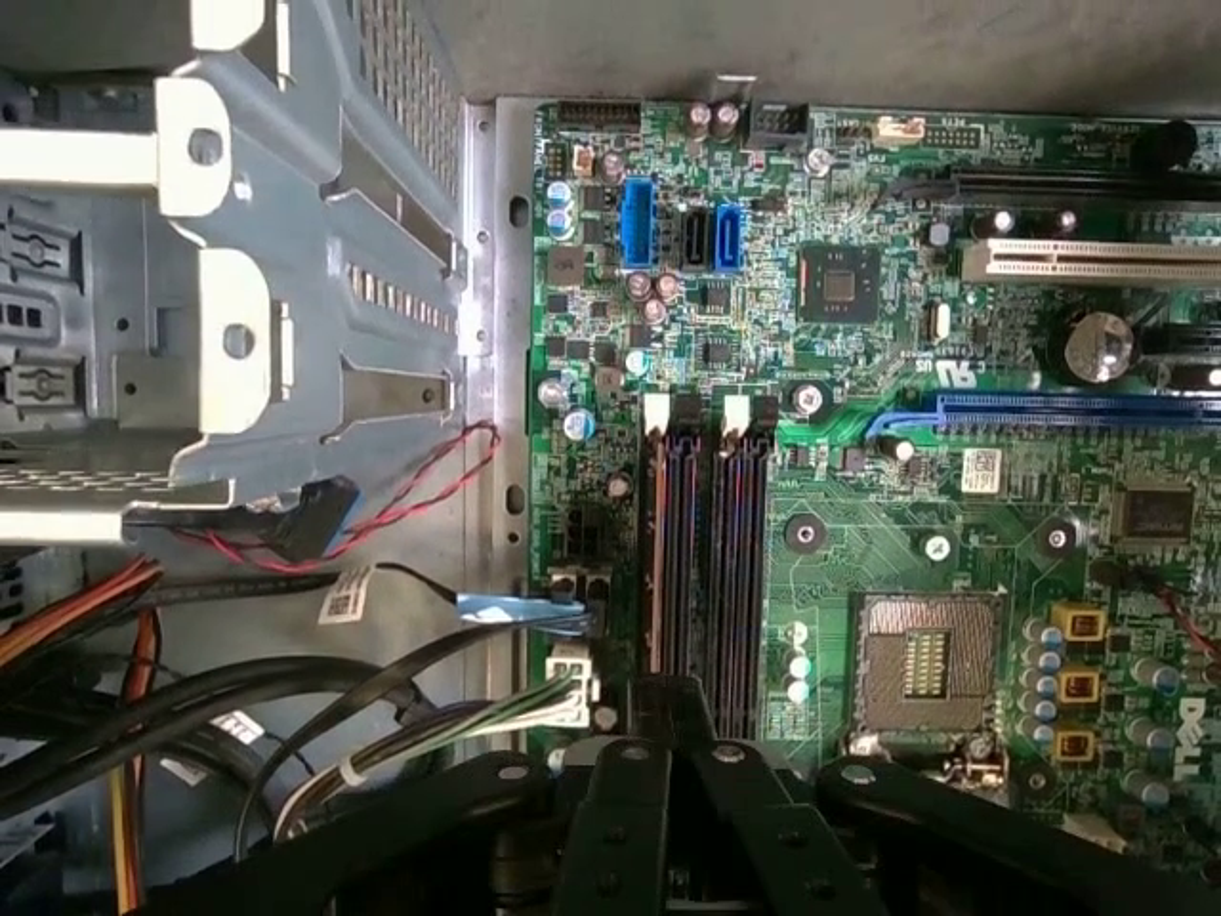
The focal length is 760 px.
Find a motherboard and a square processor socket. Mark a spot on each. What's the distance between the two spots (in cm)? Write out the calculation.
Motherboard: at (874, 392), depth ≈ 21.5 cm
Square processor socket: at (926, 647), depth ≈ 22.2 cm
Difference in the image plane ≈ 7.7 cm
Depth difference = 22.2 − 21.5 = 0.7 cm
Straight-line distance = √(difference in the image plane² + depth difference²) = √(7.7² + 0.7²) = 7.7 cm
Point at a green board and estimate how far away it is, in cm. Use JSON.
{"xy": [756, 329], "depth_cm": 21.3}
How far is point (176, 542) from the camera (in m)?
0.220
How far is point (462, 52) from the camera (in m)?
0.183
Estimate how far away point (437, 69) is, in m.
0.174
